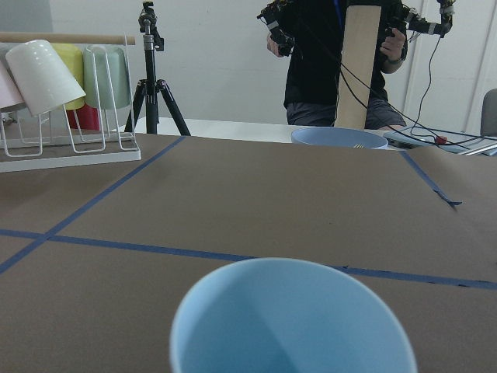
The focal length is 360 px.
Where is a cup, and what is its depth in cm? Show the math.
Location: (47, 85)
Endpoints: (27, 42), (59, 106)
Apparent span = √((59 - 27)² + (106 - 42)²) = 72 px
Actual span ≈ 8.5 cm
Distance from the camera = focal length × actual span / apparent span = 360 × 8.5 / 72 = 42.5 cm
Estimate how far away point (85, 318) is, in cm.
23.3
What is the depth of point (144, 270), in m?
0.283
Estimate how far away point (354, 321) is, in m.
0.157
